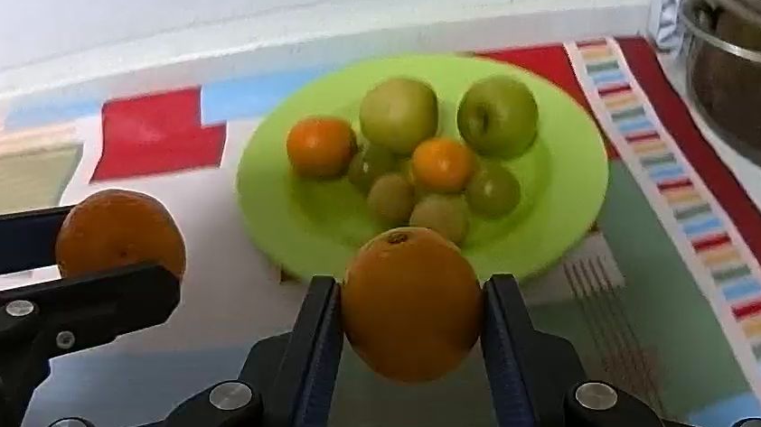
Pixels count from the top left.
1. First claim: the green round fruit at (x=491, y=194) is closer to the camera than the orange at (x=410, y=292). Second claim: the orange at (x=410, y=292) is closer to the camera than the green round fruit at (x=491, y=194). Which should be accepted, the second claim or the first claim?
the second claim
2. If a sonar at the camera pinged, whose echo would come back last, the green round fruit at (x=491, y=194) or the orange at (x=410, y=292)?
the green round fruit
